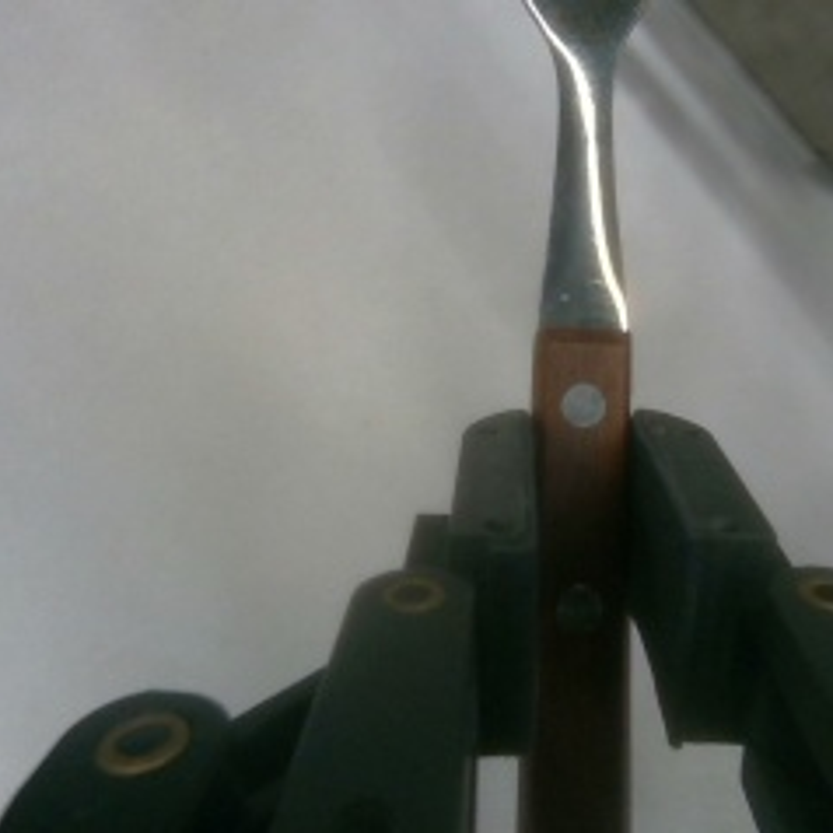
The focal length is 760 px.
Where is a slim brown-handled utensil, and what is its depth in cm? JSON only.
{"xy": [572, 778], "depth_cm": 8.5}
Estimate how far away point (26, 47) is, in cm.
19.4
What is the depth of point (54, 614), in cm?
16.6
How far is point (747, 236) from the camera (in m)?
0.173
